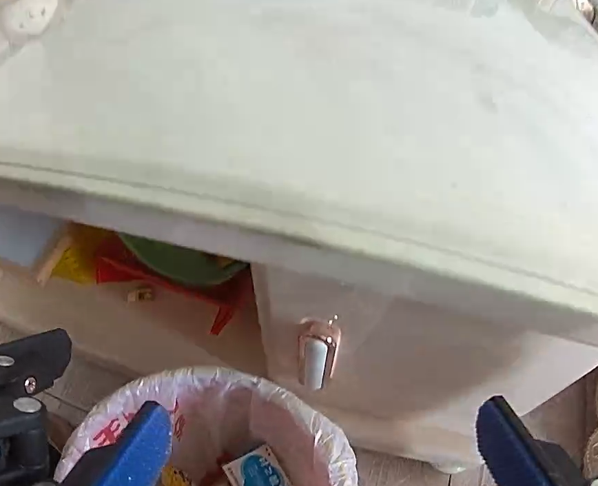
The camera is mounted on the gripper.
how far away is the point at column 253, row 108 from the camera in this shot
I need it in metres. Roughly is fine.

Approx. 0.21 metres.

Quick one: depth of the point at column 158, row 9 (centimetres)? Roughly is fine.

Approx. 31 centimetres.

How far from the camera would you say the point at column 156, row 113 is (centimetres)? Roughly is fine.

Approx. 21 centimetres.

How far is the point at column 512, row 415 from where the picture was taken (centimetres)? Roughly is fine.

Approx. 9 centimetres.

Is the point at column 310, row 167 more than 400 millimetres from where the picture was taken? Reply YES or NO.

NO.

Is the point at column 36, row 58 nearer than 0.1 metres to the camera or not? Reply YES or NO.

NO.

